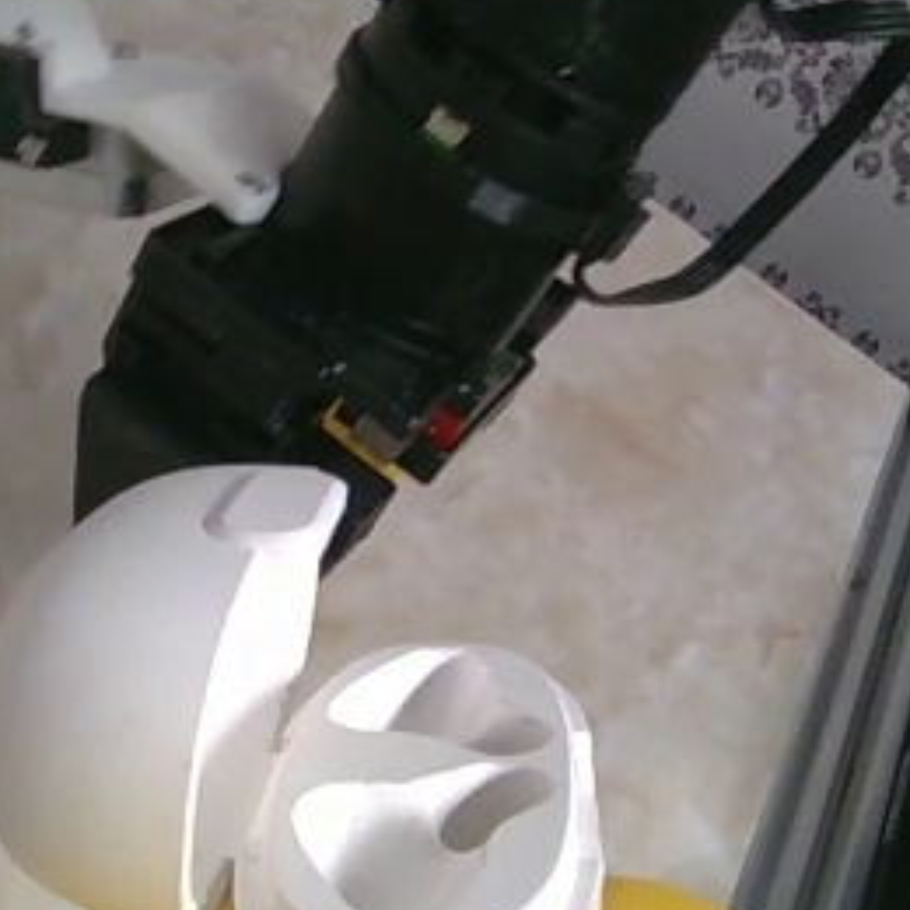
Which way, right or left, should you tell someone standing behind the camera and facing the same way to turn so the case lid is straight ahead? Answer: Left.
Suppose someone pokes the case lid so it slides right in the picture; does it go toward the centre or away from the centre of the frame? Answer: Toward the centre.
